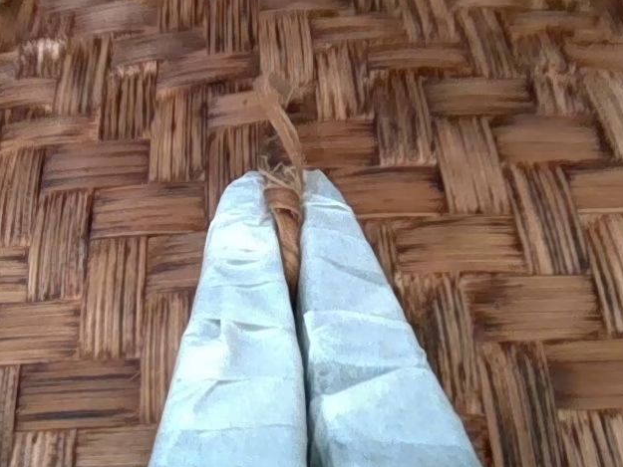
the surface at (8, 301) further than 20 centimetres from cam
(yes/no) no
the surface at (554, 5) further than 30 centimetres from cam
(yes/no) no
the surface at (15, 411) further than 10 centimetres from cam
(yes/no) yes
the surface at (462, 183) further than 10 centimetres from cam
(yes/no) yes
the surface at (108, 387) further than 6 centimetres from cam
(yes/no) yes
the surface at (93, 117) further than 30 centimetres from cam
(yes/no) no
